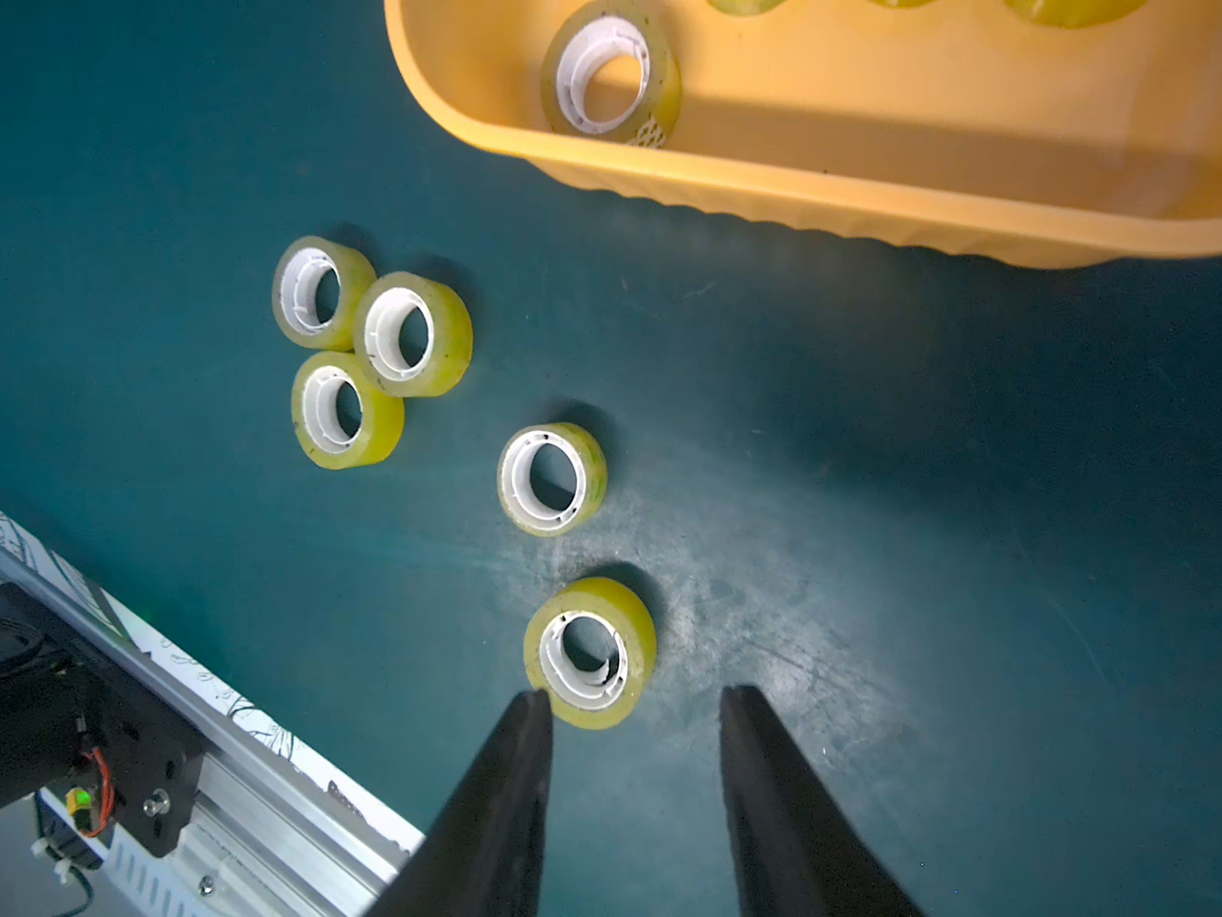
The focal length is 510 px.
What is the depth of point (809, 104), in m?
0.176
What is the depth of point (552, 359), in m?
0.210
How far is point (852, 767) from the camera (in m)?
0.181
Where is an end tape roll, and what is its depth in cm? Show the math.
Pixel: (337, 450)
Endpoints: (292, 411), (403, 411)
Size in pixels = 403 - 292 = 111 px
True size: about 4.9 cm
Depth = focal length * true size / size in pixels = 510 * 4.9 / 111 = 22.5 cm
